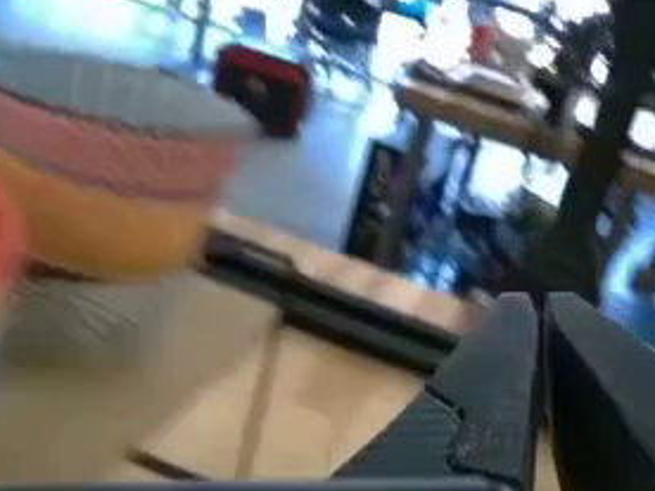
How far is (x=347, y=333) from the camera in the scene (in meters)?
0.78

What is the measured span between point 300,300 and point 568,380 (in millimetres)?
736

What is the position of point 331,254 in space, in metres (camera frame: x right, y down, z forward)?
(0.008, 0.011, 0.963)

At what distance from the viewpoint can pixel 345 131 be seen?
4.47 metres

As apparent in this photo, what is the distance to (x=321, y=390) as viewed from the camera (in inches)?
27.65

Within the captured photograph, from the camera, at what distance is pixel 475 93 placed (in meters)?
2.49

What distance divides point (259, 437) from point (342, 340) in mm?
181

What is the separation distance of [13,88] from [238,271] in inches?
20.75

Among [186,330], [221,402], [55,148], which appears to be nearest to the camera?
[55,148]

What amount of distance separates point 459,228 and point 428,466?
3189 millimetres

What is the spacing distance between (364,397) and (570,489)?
627 millimetres

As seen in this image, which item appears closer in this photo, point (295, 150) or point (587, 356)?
point (587, 356)

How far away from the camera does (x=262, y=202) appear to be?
3.25m

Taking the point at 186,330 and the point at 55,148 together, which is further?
the point at 186,330

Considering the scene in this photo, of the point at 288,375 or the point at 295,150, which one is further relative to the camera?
the point at 295,150

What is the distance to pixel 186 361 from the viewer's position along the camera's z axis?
1.388 feet

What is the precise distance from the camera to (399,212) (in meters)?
2.38

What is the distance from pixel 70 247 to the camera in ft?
1.15

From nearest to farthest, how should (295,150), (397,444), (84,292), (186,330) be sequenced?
1. (397,444)
2. (84,292)
3. (186,330)
4. (295,150)

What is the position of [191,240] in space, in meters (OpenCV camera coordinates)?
(-0.062, -0.003, 0.379)

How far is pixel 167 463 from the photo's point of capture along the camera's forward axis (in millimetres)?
583

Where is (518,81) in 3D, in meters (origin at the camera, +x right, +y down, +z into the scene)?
(0.624, -0.535, 2.424)

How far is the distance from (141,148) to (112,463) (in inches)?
5.22
